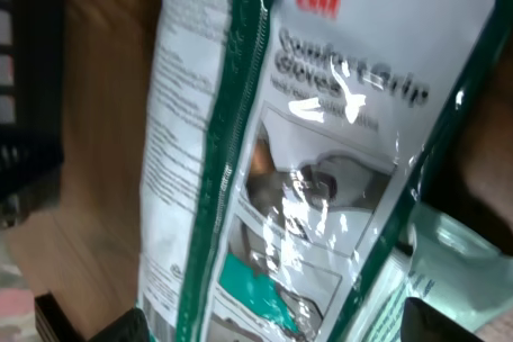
Does nudging the barcode at (162,330) toward the right edge of the picture mean closing in on the package at (312,93) sideways? -> yes
Which horizontal direction in the camera image points from the barcode at (162,330) toward the package at (312,93): left or right? -> right
Were the photo printed and hung upside down on a wall, which of the barcode at (162,330) or the package at (312,93) would be seen nearer the ceiling? -> the barcode
If you crop this photo a little at a time from the top edge, which of the barcode at (162,330) or the package at (312,93) gets cut off first? -> the package
